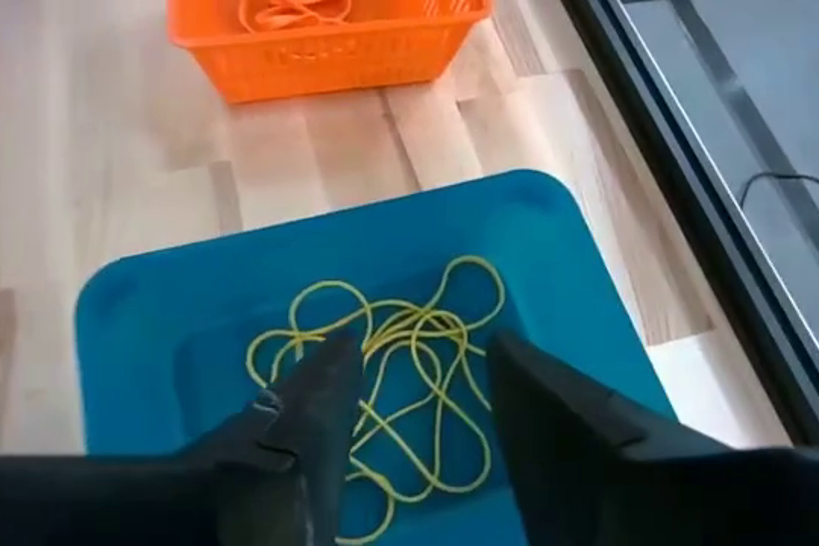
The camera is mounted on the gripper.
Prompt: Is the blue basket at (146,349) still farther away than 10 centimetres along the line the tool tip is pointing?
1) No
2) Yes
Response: 1

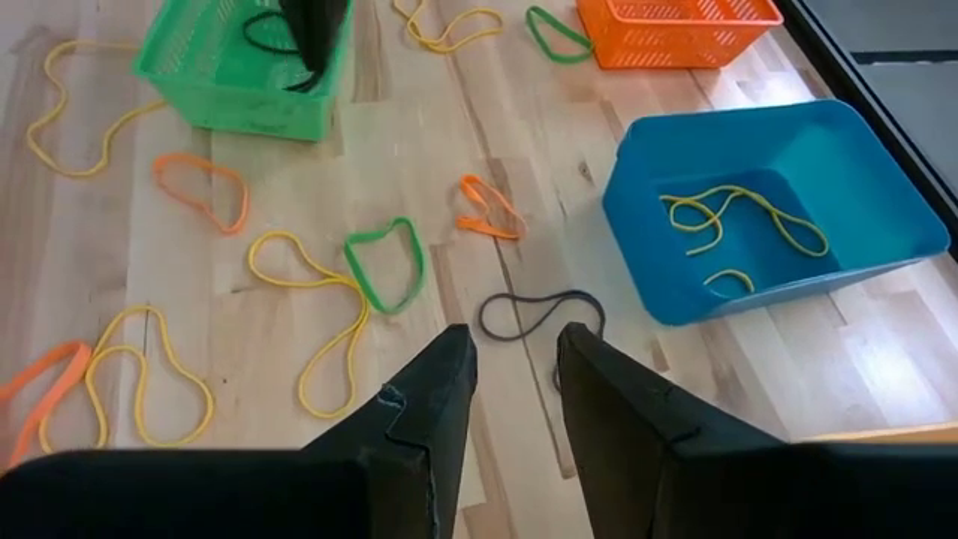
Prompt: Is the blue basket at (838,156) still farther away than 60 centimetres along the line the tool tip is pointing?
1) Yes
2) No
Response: 2

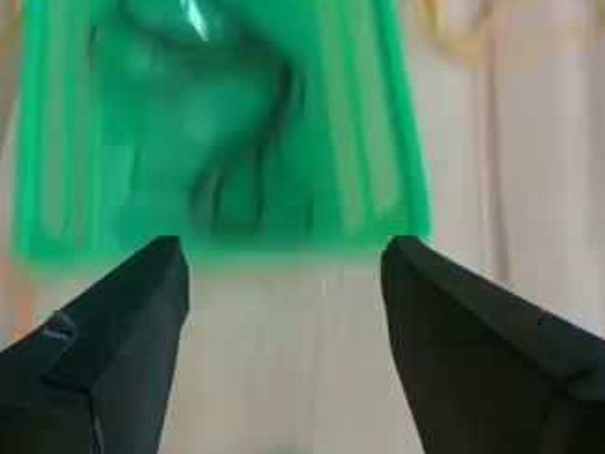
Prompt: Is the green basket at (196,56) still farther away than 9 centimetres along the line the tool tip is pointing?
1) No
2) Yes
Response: 2

